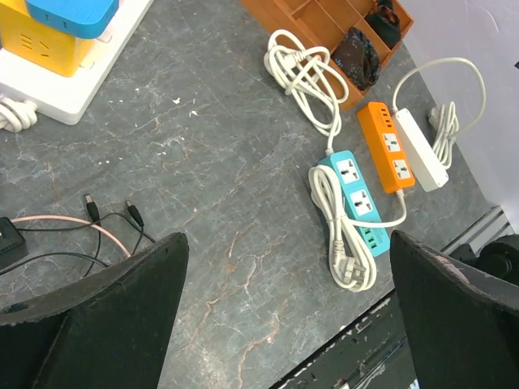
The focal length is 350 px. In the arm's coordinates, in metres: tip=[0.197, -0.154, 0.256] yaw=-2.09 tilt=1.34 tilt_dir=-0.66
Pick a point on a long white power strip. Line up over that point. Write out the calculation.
Long white power strip: at (22, 81)
Where the gripper would land: (158, 302)
Error right in the image ≈ -0.154 m
Error up in the image ≈ 0.183 m
Image right, in the arm's axes = (cos(yaw), sin(yaw)) = (cos(-2.09), sin(-2.09)) = (-0.496, -0.868)
Image up, in the arm's axes = (-sin(yaw), cos(yaw)) = (0.868, -0.496)
Move = error right × image right + error up × image up = -0.154 × (-0.496, -0.868) + 0.183 × (0.868, -0.496) = (0.235, 0.043) m
Target = tip + move = (0.197, -0.154) + (0.235, 0.043) = (0.432, -0.111) m
Distance to move = √(0.235² + 0.043²) = 0.239 m
Lined up already (within 0.02 m)? 0.239 ≥ 0.02, so no
